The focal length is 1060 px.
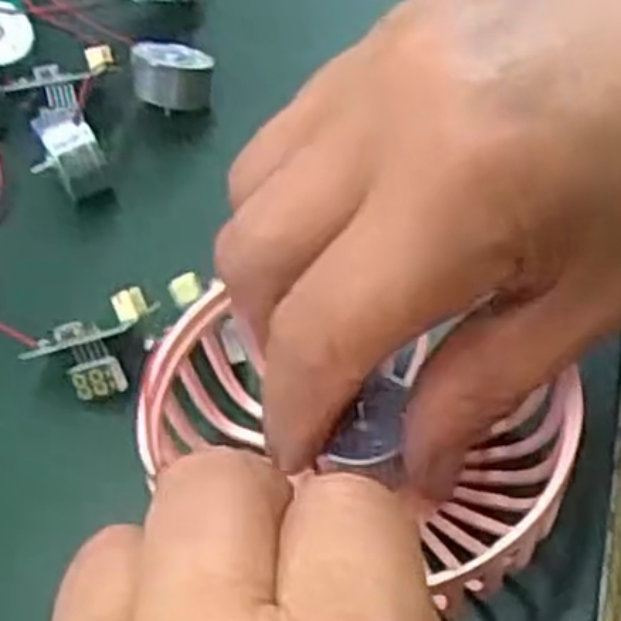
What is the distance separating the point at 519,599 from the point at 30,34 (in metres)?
0.226

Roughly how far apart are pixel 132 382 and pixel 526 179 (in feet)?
0.409

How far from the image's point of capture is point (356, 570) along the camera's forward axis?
14.4 centimetres

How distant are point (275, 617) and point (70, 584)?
0.042m

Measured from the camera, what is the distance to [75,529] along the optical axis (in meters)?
0.255

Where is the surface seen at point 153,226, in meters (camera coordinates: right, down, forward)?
(-0.043, -0.023, 0.307)

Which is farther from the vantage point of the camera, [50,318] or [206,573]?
[50,318]

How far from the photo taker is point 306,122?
212mm

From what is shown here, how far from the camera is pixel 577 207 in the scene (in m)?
0.179

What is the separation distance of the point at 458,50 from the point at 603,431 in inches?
4.23

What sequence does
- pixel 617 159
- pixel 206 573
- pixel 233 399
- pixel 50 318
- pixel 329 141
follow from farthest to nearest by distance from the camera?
pixel 50 318 → pixel 233 399 → pixel 329 141 → pixel 617 159 → pixel 206 573

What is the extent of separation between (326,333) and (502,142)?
4.4 centimetres

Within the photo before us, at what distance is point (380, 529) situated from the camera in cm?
15.3

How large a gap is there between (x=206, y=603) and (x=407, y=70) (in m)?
0.099

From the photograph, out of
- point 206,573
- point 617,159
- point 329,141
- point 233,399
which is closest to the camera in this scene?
point 206,573

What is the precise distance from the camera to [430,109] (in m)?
0.180

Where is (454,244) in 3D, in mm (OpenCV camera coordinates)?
(24, -11, 178)

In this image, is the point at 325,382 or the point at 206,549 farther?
the point at 325,382

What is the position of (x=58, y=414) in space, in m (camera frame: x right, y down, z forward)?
(-0.062, 0.026, 0.269)

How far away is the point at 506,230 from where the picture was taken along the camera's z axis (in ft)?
0.580

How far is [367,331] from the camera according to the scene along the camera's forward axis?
0.187 meters

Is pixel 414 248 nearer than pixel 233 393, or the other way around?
pixel 414 248

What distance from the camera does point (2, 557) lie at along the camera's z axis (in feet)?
0.841
